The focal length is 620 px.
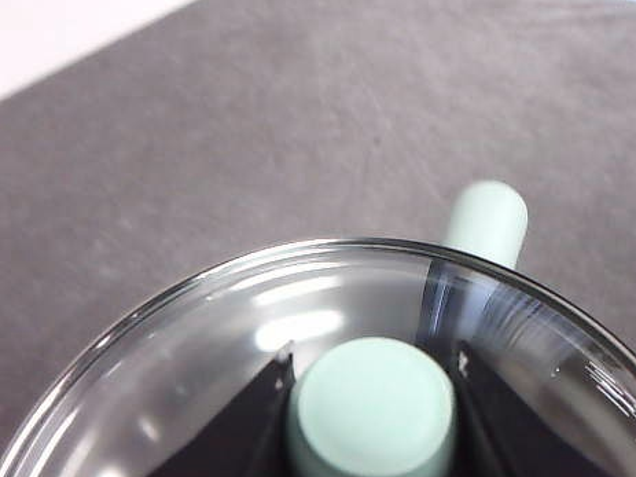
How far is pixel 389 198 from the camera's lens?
43.9 centimetres

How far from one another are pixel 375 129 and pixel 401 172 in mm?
57

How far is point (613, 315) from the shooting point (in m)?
0.360

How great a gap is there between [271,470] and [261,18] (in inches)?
23.73

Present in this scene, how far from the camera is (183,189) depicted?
1.484 feet

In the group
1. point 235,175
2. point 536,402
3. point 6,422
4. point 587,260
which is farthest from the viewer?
point 235,175

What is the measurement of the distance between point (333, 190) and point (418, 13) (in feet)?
0.969

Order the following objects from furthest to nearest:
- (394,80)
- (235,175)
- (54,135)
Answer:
1. (394,80)
2. (54,135)
3. (235,175)

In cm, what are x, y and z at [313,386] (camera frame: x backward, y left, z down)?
(-10.6, 0.1, 2.5)

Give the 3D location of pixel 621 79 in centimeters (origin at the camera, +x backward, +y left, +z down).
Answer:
(-54.4, -27.5, -14.5)

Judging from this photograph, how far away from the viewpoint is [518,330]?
174mm

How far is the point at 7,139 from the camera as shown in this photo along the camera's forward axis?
1.637ft

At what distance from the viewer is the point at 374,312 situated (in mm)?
183

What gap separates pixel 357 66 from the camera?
0.568 meters

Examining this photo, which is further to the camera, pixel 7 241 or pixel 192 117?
pixel 192 117

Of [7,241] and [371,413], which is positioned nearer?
[371,413]

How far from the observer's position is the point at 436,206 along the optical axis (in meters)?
0.432

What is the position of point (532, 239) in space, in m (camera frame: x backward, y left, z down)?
(-0.406, -0.143, 0.001)

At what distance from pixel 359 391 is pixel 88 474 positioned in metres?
0.087

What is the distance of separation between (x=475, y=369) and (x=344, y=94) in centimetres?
45.6

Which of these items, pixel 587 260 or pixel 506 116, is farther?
pixel 506 116

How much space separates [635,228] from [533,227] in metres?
0.069

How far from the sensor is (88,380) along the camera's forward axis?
0.540 feet
